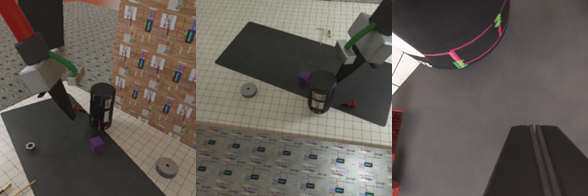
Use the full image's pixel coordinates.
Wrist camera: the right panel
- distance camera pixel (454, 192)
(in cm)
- 14.7 cm
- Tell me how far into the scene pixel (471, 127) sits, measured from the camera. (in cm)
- 14.9 cm
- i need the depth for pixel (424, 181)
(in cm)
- 14.9 cm
